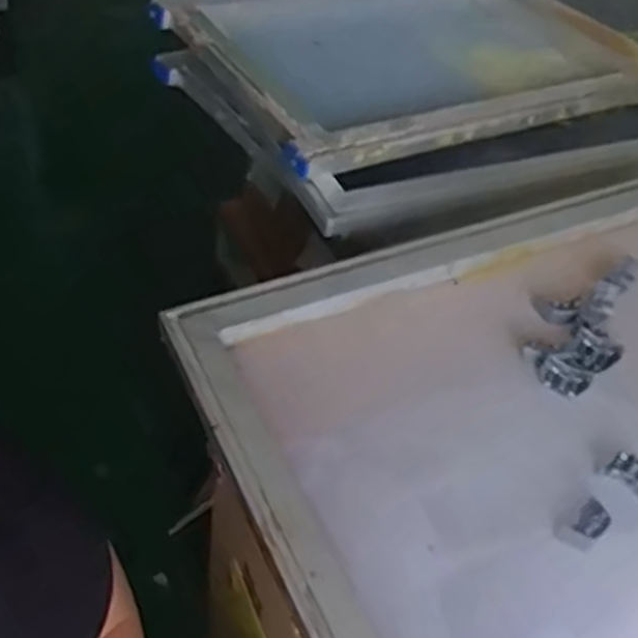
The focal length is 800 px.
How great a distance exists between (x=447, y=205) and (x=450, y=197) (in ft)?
0.034

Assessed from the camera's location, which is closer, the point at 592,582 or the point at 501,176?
the point at 592,582

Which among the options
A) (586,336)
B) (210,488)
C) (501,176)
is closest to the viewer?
(586,336)

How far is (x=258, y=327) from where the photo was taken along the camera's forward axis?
68.1 cm

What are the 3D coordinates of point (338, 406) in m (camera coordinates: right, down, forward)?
(0.017, 0.086, 0.794)

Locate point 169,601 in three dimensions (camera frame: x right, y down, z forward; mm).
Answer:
(-231, 432, 1224)

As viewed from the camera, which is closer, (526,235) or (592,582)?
(592,582)

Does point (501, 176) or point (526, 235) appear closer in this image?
point (526, 235)

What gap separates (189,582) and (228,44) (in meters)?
0.797

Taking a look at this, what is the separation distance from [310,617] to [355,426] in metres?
0.301

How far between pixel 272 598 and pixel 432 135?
0.524m

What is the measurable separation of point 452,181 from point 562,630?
467 mm

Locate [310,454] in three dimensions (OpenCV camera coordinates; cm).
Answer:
(-1.0, 13.4, 80.5)

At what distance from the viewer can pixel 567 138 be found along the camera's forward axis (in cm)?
108.5

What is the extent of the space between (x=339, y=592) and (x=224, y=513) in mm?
277

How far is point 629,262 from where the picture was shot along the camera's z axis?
2.589 feet

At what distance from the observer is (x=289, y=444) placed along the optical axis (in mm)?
795

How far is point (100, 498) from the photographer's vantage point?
4.298 feet

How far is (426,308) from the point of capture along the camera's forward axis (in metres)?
0.768

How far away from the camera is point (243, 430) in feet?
1.926

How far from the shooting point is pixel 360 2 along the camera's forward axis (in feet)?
3.840

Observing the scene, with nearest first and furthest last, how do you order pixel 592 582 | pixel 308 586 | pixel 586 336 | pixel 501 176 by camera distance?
1. pixel 308 586
2. pixel 592 582
3. pixel 586 336
4. pixel 501 176

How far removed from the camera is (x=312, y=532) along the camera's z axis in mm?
536
